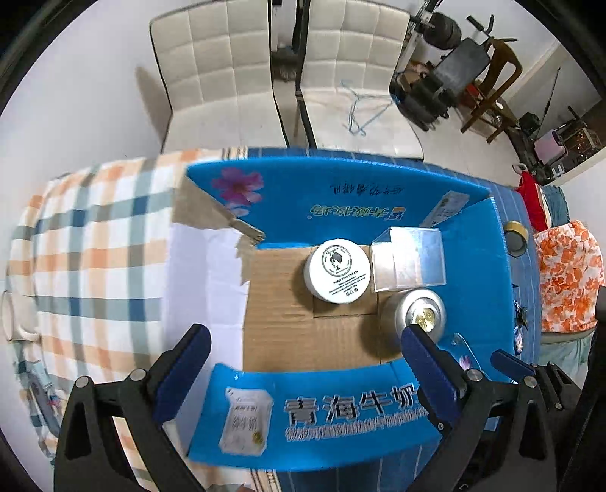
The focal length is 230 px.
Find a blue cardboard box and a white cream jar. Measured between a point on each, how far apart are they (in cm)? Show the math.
Blue cardboard box: pixel (341, 212), depth ≈ 25.8 cm
White cream jar: pixel (338, 271), depth ≈ 24.7 cm
Difference in the image plane ≈ 6.6 cm
Depth difference = 25.8 - 24.7 = 1.1 cm
Straight-line distance = √(difference in the image plane² + depth difference²) = √(6.6² + 1.1²) = 6.7 cm
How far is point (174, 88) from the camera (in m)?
0.593
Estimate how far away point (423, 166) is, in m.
0.208
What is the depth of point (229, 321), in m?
0.242
